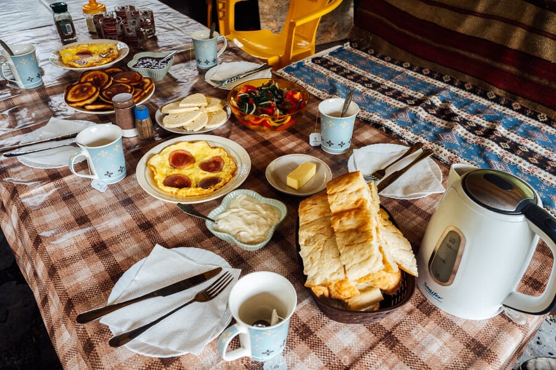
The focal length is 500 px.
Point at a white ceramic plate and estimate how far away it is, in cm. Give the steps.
Pixel: (131, 274)
Edge pixels: (128, 349), (208, 250)
Apparent size = √((208 − 128)² + (349 − 250)²) = 127 px
Actual size ≈ 17.3 cm
Depth = focal length × actual size ÷ apparent size = 500 × 17.3 ÷ 127 = 68.1 cm
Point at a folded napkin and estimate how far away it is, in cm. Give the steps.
Pixel: (182, 320)
Edge pixels: (114, 334), (240, 270)
Apparent size = √((240 − 114)² + (334 − 270)²) = 141 px
Actual size ≈ 18.3 cm
Depth = focal length × actual size ÷ apparent size = 500 × 18.3 ÷ 141 = 64.9 cm
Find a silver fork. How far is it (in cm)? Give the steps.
Pixel: (198, 298)
Edge pixels: (110, 345), (233, 277)
Apparent size = √((233 − 110)² + (345 − 277)²) = 141 px
Actual size ≈ 18.5 cm
Depth = focal length × actual size ÷ apparent size = 500 × 18.5 ÷ 141 = 65.6 cm
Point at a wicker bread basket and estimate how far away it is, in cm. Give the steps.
Pixel: (364, 316)
Edge pixels: (314, 298), (412, 295)
Apparent size = √((412 − 314)² + (298 − 295)²) = 98 px
Actual size ≈ 12.2 cm
Depth = focal length × actual size ÷ apparent size = 500 × 12.2 ÷ 98 = 62.2 cm
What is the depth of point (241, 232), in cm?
73.5
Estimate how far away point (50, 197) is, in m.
0.830
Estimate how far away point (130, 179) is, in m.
0.876
